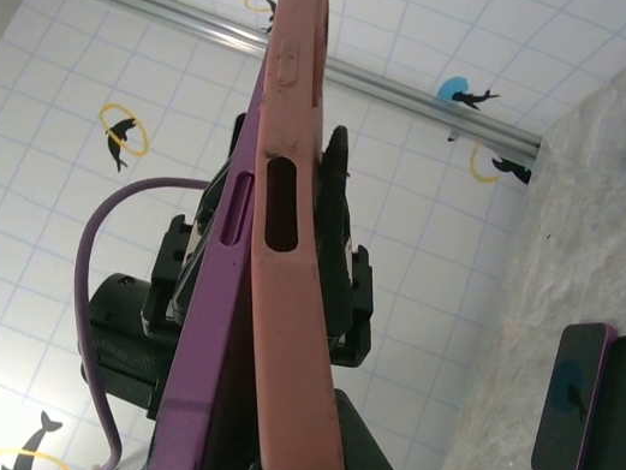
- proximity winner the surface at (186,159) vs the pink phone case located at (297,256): the pink phone case located at (297,256)
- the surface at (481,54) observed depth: 0.693 m
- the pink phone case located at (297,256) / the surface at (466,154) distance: 0.824 m
